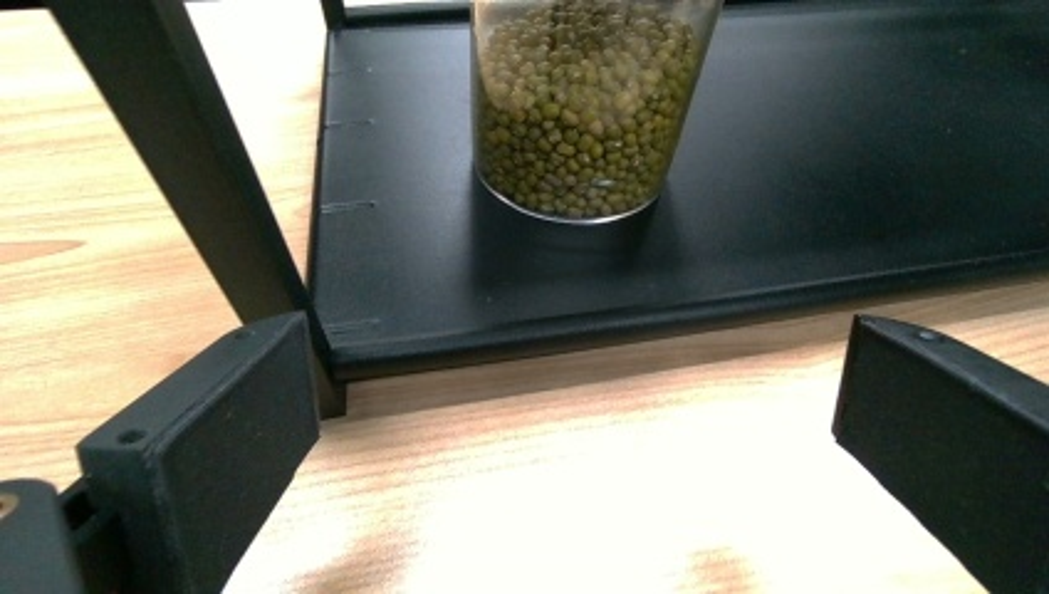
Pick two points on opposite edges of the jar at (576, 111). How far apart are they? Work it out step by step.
Actual size ≈ 6.0 cm
Endpoints: (473, 111), (686, 111)
Size in pixels = 686 - 473 = 213 px
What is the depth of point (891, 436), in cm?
8.1
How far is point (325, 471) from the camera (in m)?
0.119
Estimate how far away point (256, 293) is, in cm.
8.5
